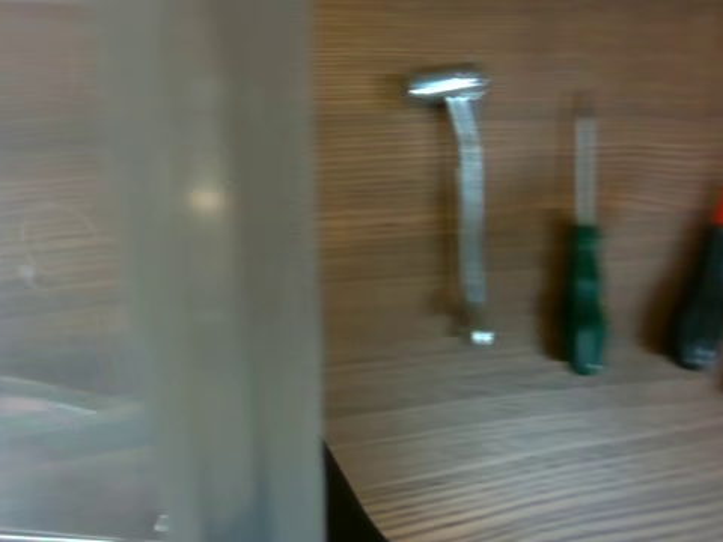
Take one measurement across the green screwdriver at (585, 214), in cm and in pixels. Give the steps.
Physical size ≈ 13.5 cm
Opposite edges: (585, 97), (585, 374)
Apparent size = 374 - 97 = 277 px
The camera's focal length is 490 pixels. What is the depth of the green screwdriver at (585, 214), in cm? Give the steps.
Depth = focal length · physical size / apparent size = 490 · 13.5 / 277 = 23.9 cm
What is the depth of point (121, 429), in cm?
21.0
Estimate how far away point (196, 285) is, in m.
0.209
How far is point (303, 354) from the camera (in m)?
0.223
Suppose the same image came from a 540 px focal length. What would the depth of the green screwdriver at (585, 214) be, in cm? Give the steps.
Depth = focal length · physical size / apparent size = 540 · 13.5 / 277 = 26.3 cm
